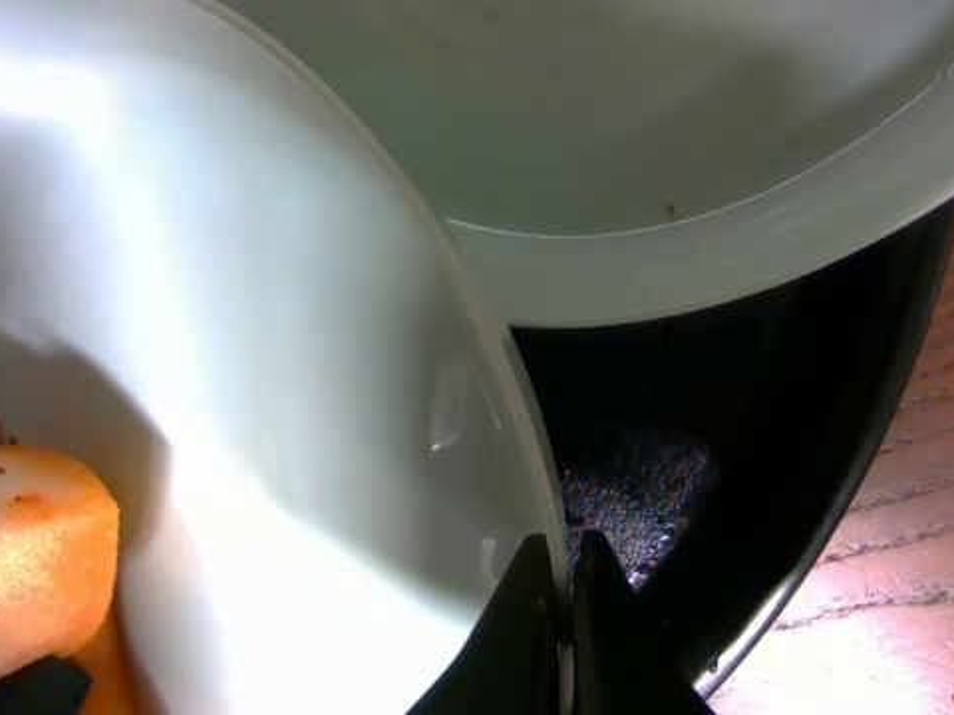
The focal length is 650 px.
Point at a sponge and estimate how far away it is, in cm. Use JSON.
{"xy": [20, 507], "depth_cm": 11.2}
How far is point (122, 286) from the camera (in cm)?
12.3
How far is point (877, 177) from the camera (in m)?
0.10
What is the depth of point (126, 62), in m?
0.11
